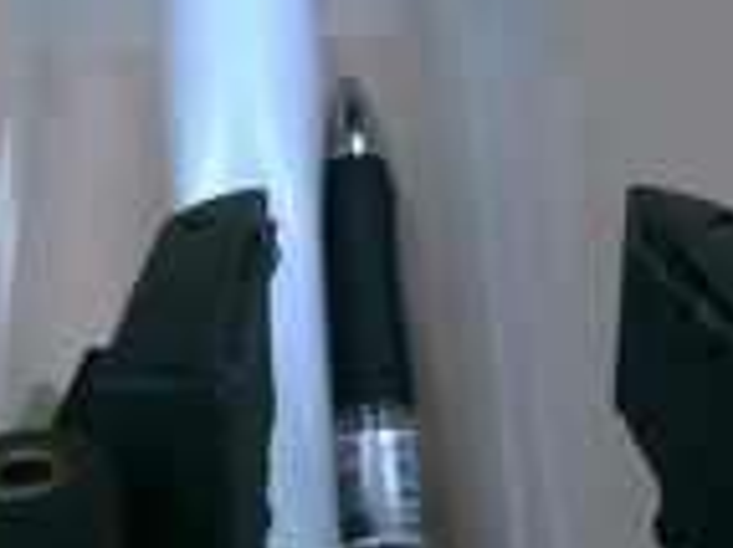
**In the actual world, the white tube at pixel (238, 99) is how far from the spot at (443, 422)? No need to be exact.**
6 cm

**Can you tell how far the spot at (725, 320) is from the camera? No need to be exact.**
8 cm

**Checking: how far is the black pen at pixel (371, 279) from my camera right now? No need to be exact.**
16 cm

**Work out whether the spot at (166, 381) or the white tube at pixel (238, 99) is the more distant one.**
The white tube at pixel (238, 99)

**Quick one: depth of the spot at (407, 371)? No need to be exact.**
16 cm

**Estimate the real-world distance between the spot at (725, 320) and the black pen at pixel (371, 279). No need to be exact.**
9 cm

